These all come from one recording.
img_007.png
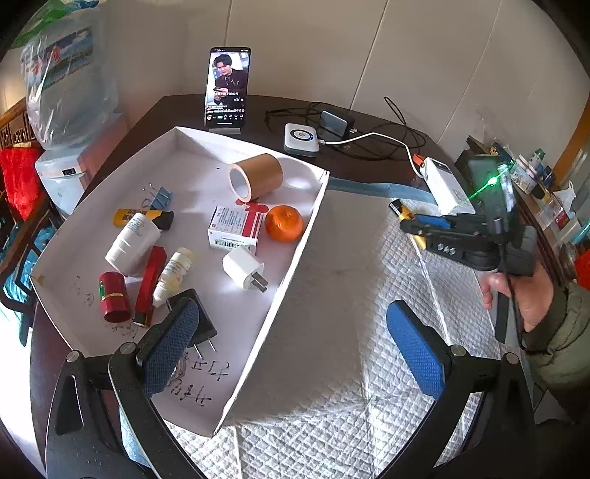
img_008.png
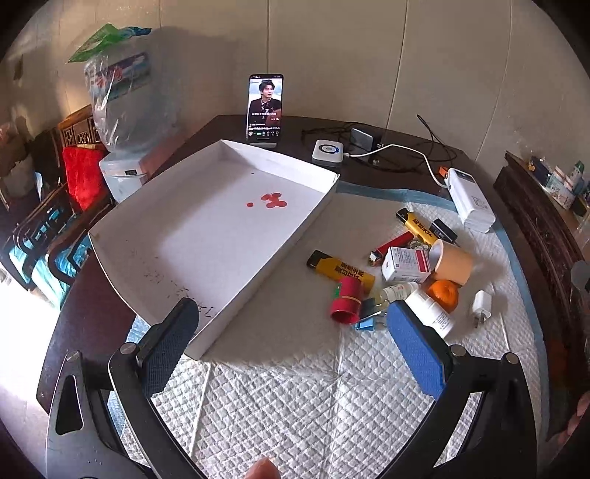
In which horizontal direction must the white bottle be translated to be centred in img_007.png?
right
